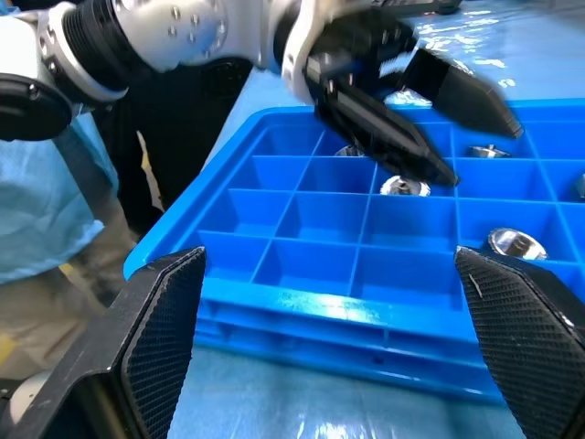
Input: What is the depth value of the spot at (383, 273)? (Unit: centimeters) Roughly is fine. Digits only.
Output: 21
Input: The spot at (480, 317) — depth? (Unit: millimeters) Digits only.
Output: 90
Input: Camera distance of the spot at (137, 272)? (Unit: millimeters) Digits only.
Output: 77
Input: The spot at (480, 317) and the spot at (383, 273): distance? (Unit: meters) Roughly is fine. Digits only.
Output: 0.12
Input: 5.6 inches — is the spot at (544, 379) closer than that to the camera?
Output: Yes
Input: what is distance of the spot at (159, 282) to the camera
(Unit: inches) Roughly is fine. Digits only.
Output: 3
